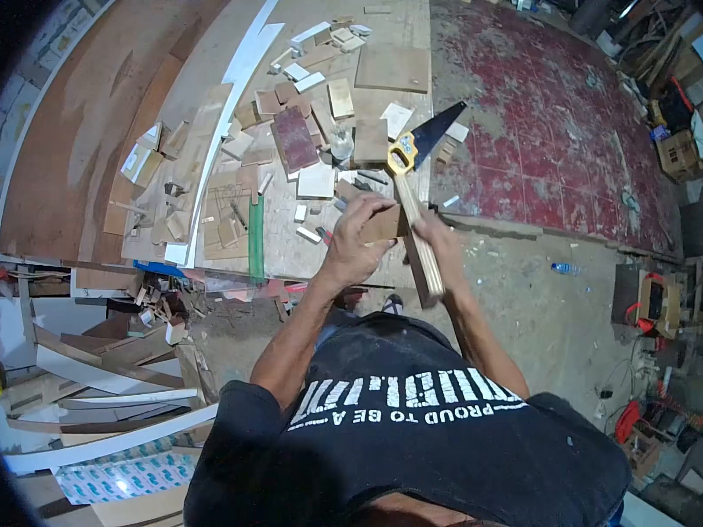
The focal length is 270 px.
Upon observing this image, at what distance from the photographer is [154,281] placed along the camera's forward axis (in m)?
1.349

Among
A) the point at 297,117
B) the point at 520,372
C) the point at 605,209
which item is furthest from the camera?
the point at 605,209

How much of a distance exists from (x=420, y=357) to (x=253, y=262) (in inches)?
22.49

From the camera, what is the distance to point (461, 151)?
4.364 feet

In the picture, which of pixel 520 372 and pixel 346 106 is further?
pixel 346 106

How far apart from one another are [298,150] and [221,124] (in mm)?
334

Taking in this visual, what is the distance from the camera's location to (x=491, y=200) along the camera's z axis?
1.300 meters

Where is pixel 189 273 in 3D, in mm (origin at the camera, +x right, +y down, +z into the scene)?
(-584, 29, 848)

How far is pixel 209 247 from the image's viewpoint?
0.763 meters

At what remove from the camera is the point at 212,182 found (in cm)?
78.6

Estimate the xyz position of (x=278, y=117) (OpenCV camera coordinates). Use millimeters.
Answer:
(-237, -459, 742)

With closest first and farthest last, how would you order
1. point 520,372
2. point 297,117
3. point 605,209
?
1. point 520,372
2. point 297,117
3. point 605,209

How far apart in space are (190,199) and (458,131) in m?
1.393

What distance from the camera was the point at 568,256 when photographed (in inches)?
52.63

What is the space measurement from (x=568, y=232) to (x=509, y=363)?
1508 millimetres

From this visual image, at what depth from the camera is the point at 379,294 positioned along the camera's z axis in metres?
1.455

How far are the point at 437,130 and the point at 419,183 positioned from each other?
19.4 cm

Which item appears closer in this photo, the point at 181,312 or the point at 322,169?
the point at 322,169

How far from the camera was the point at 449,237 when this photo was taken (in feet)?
1.175

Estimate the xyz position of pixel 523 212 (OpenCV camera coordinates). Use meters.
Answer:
(0.960, -0.301, 1.285)

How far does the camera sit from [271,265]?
75.9cm

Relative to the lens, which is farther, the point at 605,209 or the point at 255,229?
the point at 605,209

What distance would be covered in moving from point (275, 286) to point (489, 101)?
1.646 m
